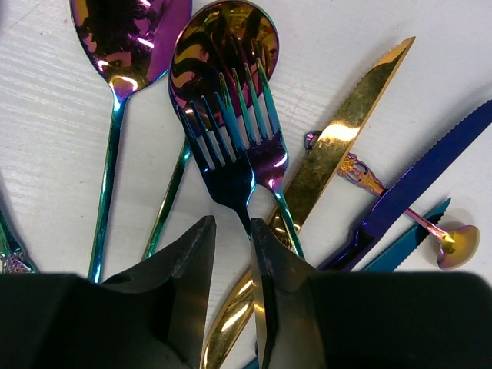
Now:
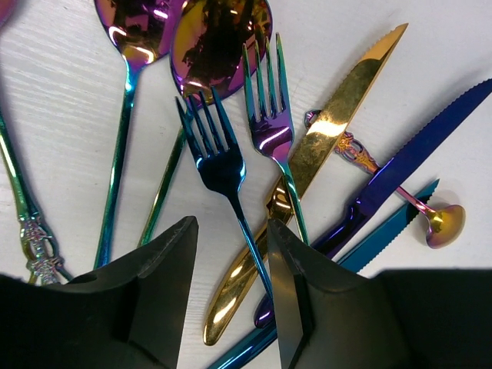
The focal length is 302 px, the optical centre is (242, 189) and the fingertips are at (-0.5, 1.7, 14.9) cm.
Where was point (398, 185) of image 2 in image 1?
[407, 206]
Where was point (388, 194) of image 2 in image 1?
[396, 215]
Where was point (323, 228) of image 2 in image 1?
[327, 253]
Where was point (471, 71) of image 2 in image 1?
[485, 84]
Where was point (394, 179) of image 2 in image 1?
[402, 200]
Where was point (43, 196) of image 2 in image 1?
[25, 231]
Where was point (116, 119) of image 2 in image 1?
[102, 149]
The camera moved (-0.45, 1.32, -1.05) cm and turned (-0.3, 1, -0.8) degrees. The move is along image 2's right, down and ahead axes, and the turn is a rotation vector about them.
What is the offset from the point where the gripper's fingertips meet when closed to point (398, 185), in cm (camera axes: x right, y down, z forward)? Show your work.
Match in image 1: (407, 206)
Lens distortion: small
Without the rotation = (407, 206) rotated by (0.3, -1, 0.8) degrees = (400, 207)
Shift in y = 207 − 185 = 22 px
Pixels from centre = 207 − 189 = 18 px
Depth = (focal length × move down − pixels from centre × move ahead) / shift = (302 × 1.32 − 18 × (-1.05)) / 22 = (398.64 − (-18.9)) / 22 = 417.54 / 22 = 19.0 cm
Right of the camera = (x − centre x) × depth / focal length = (398 − 242) × 19.0 / 302 = 9.8 cm
Down from the camera = (y − centre y) × depth / focal length = (185 − 189) × 19.0 / 302 = -0.3 cm
Offset = (right, down, depth) − fingertips = (9.8, -0.3, 19.0) − (-0.5, 1.7, 14.9) = (10.3, -2.0, 4.1) cm
Between the fingers? no
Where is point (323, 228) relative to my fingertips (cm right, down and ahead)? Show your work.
Match in image 1: (327, 253)
Lens distortion: small
Without the rotation = (327, 253) rotated by (0.3, -1, 0.8) degrees = (320, 252)
Shift in y = 252 − 228 = 24 px
Pixels from centre = 252 − 189 = 63 px
Depth = (focal length × move down − pixels from centre × move ahead) / shift = (302 × 1.32 − 63 × (-1.05)) / 24 = (398.64 − (-66.15)) / 24 = 464.79 / 24 = 19.4 cm
Right of the camera = (x − centre x) × depth / focal length = (323 − 242) × 19.4 / 302 = 5.2 cm
Down from the camera = (y − centre y) × depth / focal length = (228 − 189) × 19.4 / 302 = 2.5 cm
Offset = (right, down, depth) − fingertips = (5.2, 2.5, 19.4) − (-0.5, 1.7, 14.9) = (5.7, 0.8, 4.5) cm
Between the fingers? no
